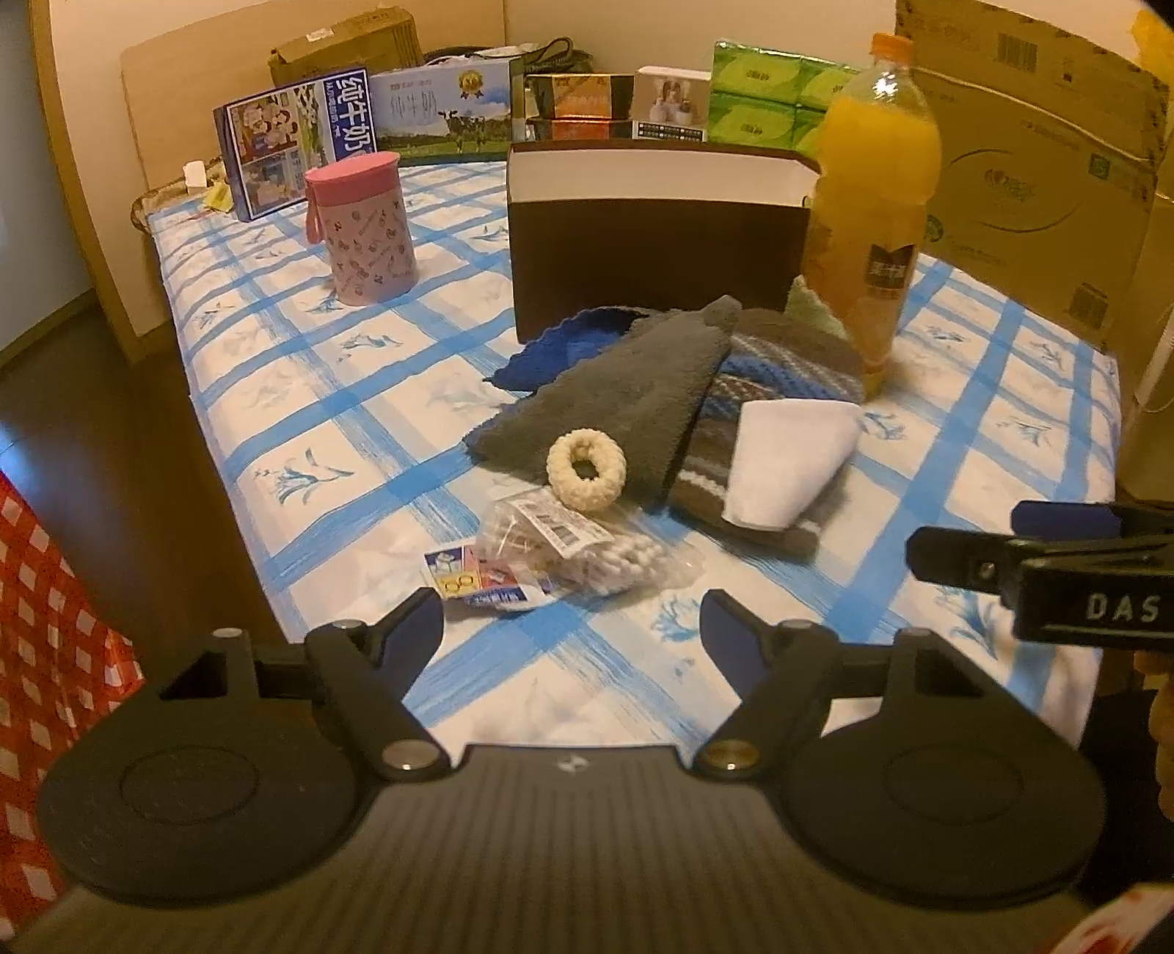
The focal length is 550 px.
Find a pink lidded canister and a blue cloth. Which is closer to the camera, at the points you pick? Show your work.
Pink lidded canister: pixel (364, 228), depth ≈ 44.7 cm
Blue cloth: pixel (566, 346), depth ≈ 34.3 cm
Depths: 34.3 < 44.7
Answer: blue cloth
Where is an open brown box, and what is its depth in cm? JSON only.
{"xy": [653, 243], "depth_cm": 37.7}
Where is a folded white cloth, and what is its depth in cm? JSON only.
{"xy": [790, 459], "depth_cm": 27.0}
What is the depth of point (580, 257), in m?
0.382
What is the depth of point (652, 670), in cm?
23.8
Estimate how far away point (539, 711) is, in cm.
22.4
